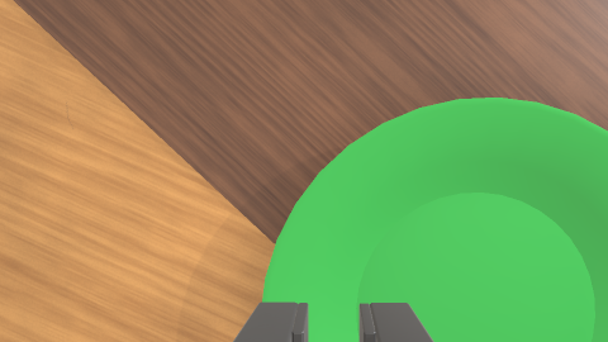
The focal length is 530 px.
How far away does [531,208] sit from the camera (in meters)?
0.248

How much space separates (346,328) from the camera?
0.251 metres

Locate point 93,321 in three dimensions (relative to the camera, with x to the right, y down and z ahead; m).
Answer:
(-0.102, 0.073, 0.265)

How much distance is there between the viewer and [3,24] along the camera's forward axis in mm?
263

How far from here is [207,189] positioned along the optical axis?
261 millimetres

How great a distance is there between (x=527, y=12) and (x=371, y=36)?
77 millimetres

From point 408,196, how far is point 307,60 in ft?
0.267

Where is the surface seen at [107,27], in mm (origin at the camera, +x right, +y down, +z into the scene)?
(-94, -69, 258)

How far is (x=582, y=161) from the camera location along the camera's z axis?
23.3 centimetres

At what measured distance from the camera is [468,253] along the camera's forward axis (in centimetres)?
25.0

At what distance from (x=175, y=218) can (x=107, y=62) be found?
0.268ft

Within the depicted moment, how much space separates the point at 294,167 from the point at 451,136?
0.247 ft

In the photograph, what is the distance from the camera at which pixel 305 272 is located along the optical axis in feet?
0.790

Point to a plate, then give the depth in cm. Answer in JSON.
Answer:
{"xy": [502, 248], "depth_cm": 24.9}

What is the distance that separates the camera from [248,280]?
0.261 meters
